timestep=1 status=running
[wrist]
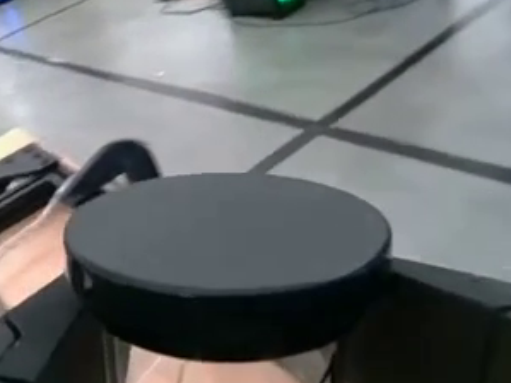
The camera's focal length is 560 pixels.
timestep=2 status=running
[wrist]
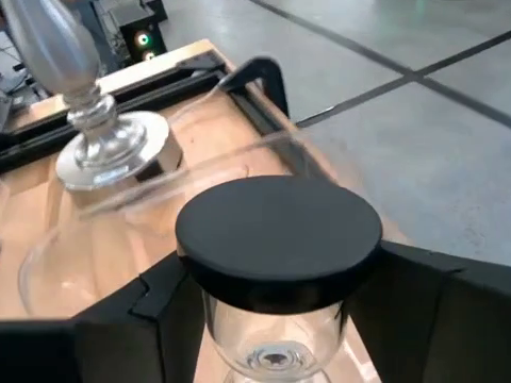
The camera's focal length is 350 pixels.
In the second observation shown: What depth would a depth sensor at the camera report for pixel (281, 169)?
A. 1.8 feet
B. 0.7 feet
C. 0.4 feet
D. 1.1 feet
D
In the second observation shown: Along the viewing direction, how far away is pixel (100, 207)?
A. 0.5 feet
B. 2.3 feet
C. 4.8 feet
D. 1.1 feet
D
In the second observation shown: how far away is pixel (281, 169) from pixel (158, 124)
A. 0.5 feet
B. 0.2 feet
A
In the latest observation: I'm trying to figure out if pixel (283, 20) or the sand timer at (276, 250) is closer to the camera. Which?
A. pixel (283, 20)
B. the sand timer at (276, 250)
B
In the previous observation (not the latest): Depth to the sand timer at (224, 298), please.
0.2 feet.
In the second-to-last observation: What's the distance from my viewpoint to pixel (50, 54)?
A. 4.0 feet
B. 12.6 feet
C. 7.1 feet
B
